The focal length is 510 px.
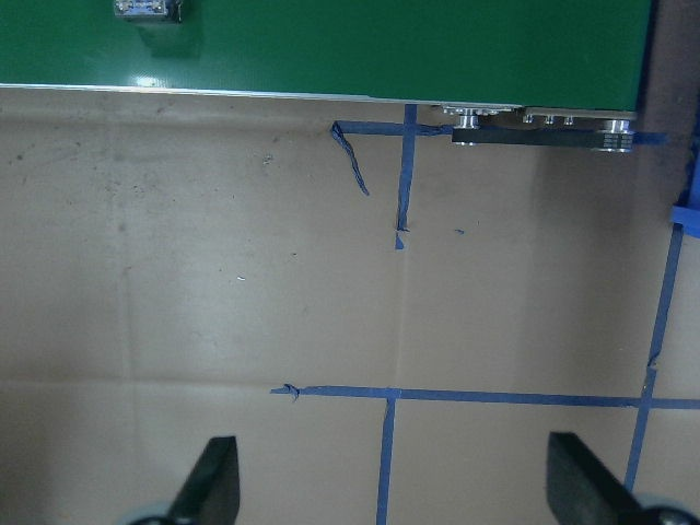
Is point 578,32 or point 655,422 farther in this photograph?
point 655,422

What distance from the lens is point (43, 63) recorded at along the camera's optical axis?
349 mm

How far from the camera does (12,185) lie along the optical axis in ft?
1.440

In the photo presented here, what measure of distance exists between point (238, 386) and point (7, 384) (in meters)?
0.222

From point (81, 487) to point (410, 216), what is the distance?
42.3 centimetres

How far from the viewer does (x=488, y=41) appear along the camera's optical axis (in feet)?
1.123

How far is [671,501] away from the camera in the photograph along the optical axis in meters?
0.503

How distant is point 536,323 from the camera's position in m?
0.462

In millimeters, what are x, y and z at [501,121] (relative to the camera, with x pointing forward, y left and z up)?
(374, -110, 103)

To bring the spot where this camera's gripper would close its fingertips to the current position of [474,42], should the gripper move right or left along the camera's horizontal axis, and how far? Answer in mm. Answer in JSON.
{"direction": "right", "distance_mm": 70}

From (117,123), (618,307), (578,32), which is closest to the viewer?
(578,32)

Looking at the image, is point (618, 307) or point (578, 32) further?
point (618, 307)

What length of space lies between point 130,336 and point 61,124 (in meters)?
0.194

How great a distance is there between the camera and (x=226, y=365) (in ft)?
1.559

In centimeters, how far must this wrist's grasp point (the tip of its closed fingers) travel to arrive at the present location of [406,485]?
38.0

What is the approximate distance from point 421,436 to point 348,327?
0.431ft

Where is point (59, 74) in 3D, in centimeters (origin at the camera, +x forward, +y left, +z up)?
(35.0, 20.2, 13.0)

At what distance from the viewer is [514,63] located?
0.345 meters

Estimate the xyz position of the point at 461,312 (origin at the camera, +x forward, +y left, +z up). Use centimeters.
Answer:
(46.0, -9.8, -4.5)

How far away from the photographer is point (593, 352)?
468mm

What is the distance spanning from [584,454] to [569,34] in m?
0.305

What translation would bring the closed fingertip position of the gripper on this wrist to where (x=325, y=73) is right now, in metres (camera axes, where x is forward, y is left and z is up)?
(0.187, 0.030, 0.187)

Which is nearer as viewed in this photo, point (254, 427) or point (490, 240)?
point (490, 240)

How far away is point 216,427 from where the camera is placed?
49.0 cm

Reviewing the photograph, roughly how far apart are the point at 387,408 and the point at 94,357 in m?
0.279

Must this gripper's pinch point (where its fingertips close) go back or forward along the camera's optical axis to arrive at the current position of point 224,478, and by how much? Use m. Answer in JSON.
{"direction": "back", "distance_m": 0.029}

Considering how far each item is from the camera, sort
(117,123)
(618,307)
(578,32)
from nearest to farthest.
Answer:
(578,32) < (117,123) < (618,307)
